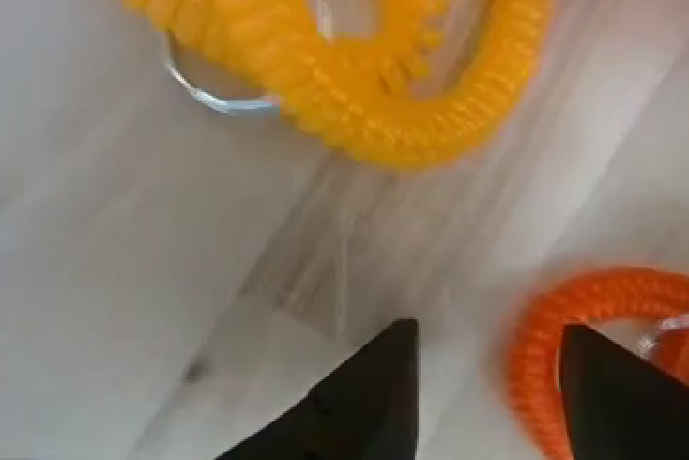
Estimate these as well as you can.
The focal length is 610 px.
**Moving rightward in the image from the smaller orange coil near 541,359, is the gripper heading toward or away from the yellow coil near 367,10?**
Away from

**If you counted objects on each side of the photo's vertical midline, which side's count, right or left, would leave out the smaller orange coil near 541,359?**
Left

